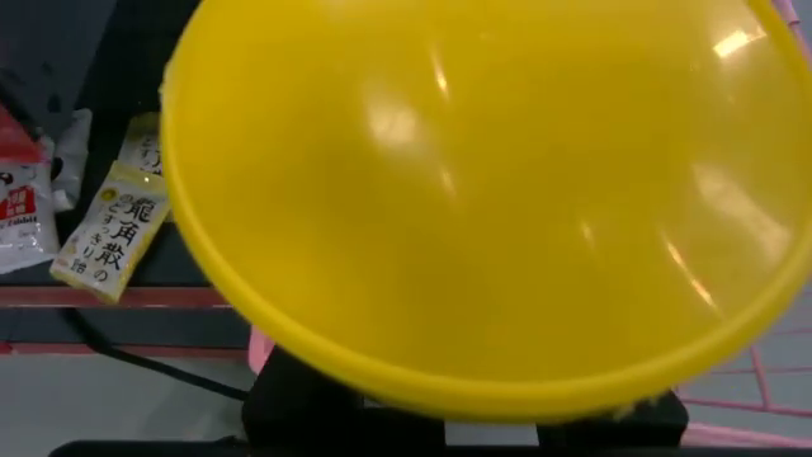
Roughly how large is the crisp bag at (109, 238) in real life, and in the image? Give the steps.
Real size ≈ 18.3 cm
Endpoints: (82, 287), (146, 173)
Size in pixels = √((146 − 82)² + (287 − 173)²) = 131 px
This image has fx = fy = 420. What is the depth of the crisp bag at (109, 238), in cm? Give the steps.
Depth = focal length × real size ÷ size in pixels = 420 × 18.3 ÷ 131 = 58.7 cm
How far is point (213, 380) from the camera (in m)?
1.018
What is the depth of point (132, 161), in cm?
64.9
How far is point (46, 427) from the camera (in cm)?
101.6
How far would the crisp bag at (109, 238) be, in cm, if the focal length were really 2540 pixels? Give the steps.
Depth = focal length × real size ÷ size in pixels = 2540 × 18.3 ÷ 131 = 354.8 cm
